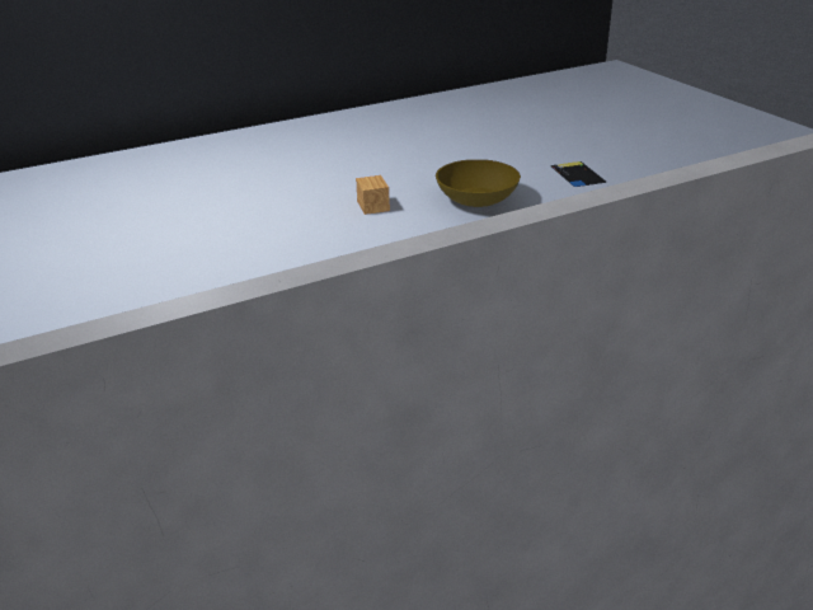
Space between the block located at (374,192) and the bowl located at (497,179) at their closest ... 7.0 centimetres
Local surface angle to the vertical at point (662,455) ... 0 degrees
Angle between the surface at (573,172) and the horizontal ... 0 degrees
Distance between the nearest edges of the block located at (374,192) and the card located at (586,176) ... 27.9 centimetres
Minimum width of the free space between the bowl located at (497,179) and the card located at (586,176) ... 9.6 centimetres
